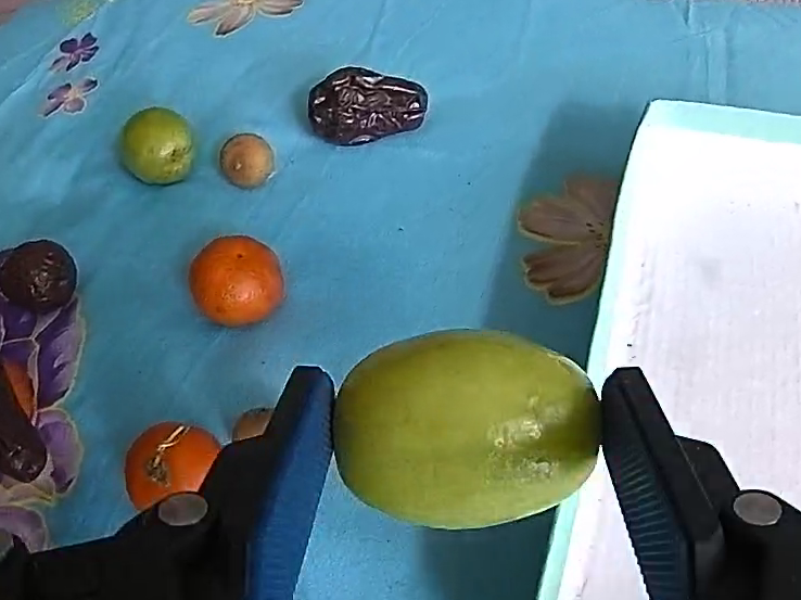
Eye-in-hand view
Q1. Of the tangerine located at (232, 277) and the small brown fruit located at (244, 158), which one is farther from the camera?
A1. the small brown fruit

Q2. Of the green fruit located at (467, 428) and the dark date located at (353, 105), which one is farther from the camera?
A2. the dark date

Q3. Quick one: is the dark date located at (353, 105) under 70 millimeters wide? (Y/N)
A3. Y

